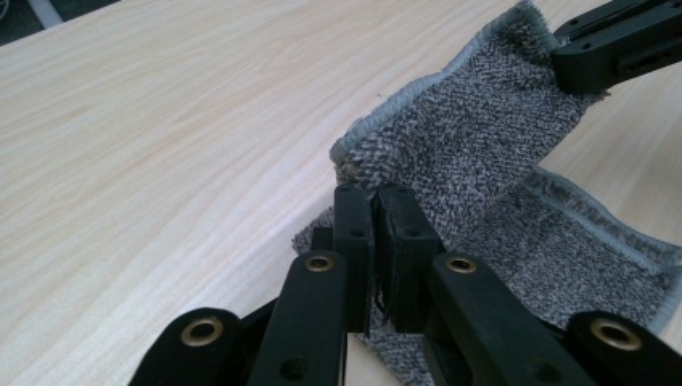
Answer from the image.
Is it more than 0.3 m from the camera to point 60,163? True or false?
False

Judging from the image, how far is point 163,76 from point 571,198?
They're about 0.287 m apart.

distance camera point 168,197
The camera is 0.202 m from point 168,197.

